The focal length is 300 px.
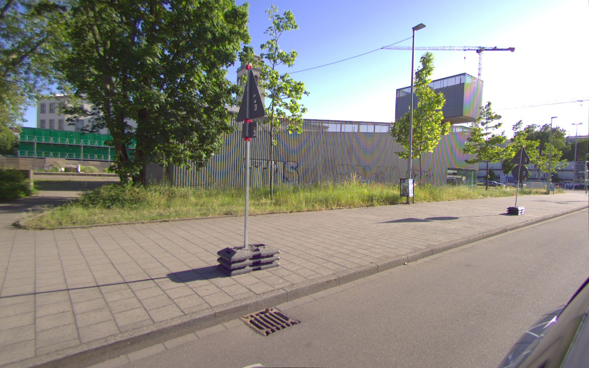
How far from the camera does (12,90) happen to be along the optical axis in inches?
863

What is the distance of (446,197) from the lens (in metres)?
19.1

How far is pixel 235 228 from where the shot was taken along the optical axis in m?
7.51

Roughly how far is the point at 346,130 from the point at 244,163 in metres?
9.54

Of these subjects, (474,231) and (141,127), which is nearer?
(474,231)

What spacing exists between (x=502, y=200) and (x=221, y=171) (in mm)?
18130

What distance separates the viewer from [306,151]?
74.1 feet

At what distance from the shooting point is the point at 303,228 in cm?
788

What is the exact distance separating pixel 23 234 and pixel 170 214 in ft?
10.6

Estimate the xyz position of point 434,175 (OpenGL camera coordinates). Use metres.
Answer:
(15.36, 0.52, -32.41)

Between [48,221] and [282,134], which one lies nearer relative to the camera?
[48,221]

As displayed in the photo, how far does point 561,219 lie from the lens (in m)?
12.7

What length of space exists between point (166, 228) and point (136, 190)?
433 cm

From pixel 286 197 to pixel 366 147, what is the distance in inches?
619

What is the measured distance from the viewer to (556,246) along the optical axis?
7.20 m

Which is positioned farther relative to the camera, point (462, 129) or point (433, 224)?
point (462, 129)

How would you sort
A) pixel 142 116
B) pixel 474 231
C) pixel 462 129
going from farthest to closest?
pixel 462 129
pixel 142 116
pixel 474 231

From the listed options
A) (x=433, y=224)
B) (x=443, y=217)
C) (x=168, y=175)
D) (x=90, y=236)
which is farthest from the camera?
(x=168, y=175)

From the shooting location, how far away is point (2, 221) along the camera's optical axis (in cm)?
720

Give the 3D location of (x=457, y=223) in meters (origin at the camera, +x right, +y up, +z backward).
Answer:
(5.36, -1.31, -9.76)

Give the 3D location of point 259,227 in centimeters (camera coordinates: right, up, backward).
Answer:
(-78, -115, -773)

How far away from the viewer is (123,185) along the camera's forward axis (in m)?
10.9

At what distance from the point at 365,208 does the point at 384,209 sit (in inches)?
30.9
